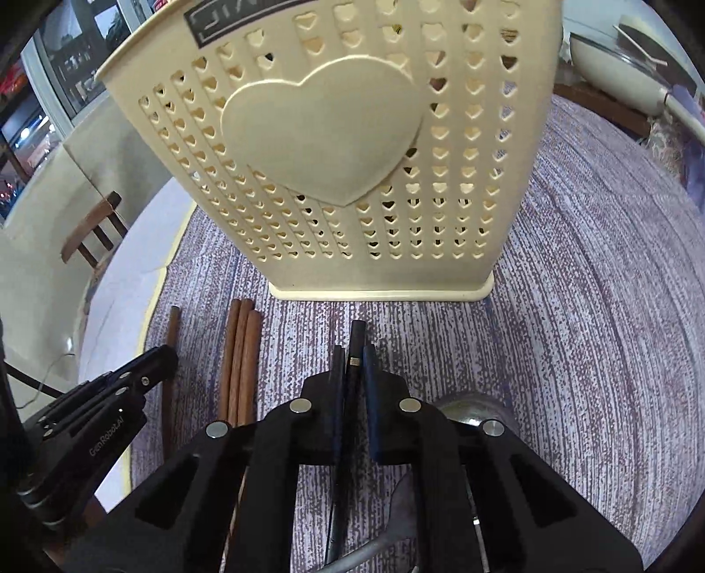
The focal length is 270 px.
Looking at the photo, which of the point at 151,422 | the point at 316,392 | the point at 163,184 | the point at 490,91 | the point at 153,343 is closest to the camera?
the point at 490,91

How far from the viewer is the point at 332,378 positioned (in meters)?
0.095

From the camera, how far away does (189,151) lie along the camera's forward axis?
0.072m

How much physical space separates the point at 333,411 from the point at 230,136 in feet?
0.294

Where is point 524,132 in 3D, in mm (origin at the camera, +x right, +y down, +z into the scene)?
(47, -42, 55)

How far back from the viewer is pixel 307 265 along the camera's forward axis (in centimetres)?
13.0

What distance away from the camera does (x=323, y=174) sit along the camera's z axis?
79 millimetres

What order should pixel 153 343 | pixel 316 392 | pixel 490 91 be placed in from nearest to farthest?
pixel 490 91, pixel 316 392, pixel 153 343

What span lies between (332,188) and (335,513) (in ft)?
0.443

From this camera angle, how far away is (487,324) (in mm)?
126

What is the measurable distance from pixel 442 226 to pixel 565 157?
21.8cm

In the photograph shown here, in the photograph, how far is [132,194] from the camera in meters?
0.607

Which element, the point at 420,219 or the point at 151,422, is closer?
the point at 420,219

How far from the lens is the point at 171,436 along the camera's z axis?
12.4 cm

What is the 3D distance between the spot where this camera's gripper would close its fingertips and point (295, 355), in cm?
3.4

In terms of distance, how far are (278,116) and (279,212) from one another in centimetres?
4.2

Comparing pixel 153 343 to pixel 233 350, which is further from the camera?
pixel 153 343

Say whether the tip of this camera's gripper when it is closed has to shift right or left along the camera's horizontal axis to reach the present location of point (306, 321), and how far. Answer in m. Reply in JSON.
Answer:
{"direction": "left", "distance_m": 0.027}

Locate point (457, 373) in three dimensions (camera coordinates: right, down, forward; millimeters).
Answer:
(49, 42, 117)

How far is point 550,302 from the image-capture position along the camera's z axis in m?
0.122

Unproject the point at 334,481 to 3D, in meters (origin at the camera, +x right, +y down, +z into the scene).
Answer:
(-0.008, 0.089, 0.099)

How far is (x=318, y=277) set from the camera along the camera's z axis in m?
0.139

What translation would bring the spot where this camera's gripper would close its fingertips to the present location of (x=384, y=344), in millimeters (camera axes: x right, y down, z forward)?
(14, -6, 4)

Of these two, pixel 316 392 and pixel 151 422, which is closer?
pixel 316 392

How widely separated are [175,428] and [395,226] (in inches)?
6.83

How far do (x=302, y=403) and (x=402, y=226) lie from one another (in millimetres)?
71

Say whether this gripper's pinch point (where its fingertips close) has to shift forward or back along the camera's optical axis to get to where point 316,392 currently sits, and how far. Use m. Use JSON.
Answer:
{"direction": "back", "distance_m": 0.041}
